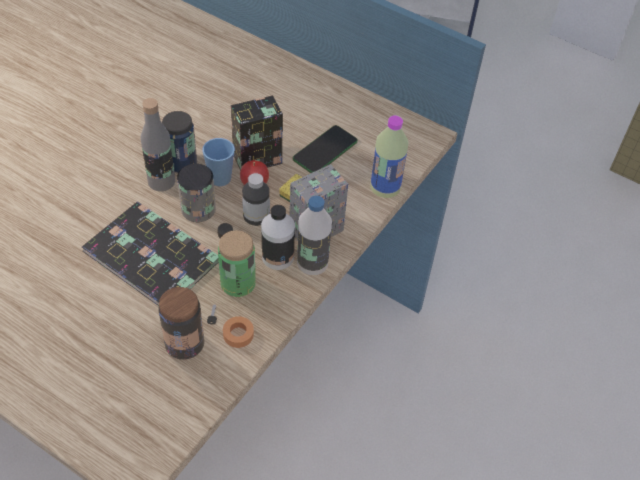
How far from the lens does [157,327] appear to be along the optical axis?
65.72 inches

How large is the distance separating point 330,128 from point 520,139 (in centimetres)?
130.6

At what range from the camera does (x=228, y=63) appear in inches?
84.85

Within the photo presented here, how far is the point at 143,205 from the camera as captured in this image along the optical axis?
183.9cm

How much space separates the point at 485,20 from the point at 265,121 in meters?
1.992

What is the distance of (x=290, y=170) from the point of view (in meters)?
1.940

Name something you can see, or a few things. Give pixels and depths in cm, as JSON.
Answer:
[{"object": "bottle", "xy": [389, 159], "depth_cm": 180.7}]

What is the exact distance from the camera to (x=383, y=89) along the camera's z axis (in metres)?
2.085

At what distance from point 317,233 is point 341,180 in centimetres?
13.4

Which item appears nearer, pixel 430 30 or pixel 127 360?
pixel 127 360

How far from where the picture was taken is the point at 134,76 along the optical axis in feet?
6.924

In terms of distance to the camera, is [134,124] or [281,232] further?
[134,124]

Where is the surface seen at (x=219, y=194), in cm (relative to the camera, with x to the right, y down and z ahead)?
(-21.9, -9.9, 188.7)

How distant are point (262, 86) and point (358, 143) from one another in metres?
0.294

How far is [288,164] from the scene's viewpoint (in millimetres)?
1951

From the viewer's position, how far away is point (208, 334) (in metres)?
1.664

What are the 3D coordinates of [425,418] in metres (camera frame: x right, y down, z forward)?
(0.294, 0.497, 2.413)

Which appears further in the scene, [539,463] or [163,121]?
[539,463]
